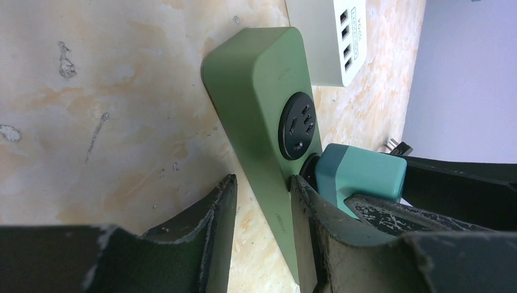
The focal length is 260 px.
Depth reading at the white power strip, in centimetres?
Answer:
15.2
Operator check: the teal plug left or right of TCP?
Answer:
right
Hey, is the hand aimed at the white power strip to within about 5 centimetres? Yes or no?
Answer:
no
